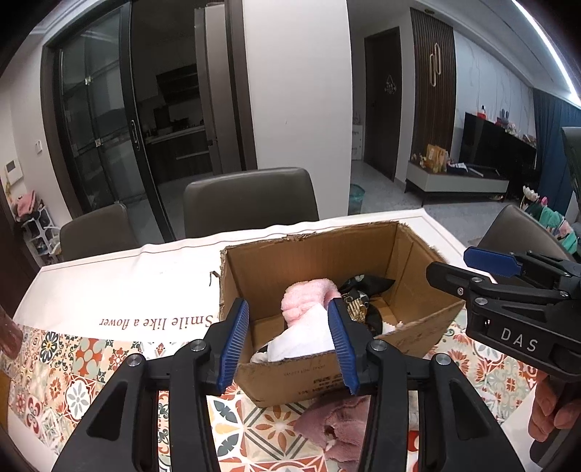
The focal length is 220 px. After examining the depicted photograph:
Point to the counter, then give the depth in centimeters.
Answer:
[109, 283], 42.2 centimeters

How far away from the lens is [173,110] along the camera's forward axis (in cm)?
270.1

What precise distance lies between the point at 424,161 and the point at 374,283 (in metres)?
2.331

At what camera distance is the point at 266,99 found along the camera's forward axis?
1.034 metres

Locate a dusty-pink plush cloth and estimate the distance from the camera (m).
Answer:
(334, 428), 0.168 m

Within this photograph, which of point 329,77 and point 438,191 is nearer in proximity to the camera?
point 329,77

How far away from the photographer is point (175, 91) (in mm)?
2418

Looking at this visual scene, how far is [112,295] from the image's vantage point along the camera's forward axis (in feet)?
1.282

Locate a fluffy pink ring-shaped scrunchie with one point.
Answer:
[308, 295]

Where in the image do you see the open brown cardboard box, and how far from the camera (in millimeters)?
(363, 254), 295 millimeters

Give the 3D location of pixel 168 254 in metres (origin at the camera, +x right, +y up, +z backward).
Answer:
(-0.296, -0.019, -0.500)

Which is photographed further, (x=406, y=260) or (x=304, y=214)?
(x=304, y=214)

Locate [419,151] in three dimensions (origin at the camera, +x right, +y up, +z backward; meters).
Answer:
(1.520, 1.099, -2.075)

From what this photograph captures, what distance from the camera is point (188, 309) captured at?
366 mm

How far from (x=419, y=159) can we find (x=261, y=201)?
2.197 m

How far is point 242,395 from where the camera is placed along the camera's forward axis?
247mm

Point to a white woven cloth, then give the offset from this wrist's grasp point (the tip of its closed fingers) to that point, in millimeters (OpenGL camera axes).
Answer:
[305, 340], offset (18, -59, -79)

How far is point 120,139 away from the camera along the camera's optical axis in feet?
3.467

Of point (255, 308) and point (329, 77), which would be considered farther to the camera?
point (329, 77)

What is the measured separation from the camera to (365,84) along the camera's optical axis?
259.2cm

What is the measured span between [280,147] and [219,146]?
0.453 meters

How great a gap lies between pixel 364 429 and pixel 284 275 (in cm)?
21.3
